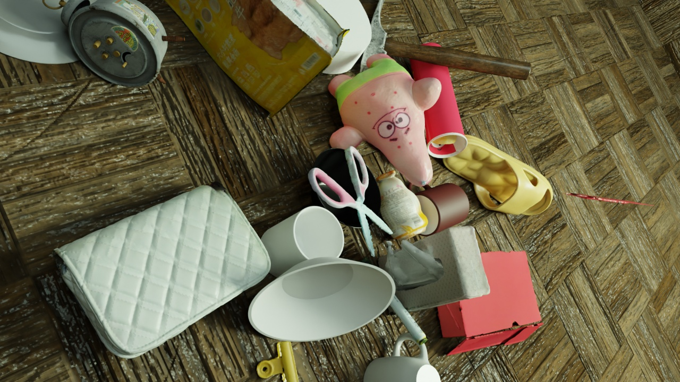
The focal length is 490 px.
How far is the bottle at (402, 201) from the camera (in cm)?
77.1
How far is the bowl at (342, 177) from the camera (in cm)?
70.9
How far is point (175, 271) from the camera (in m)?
0.495
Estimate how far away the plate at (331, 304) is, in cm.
58.3
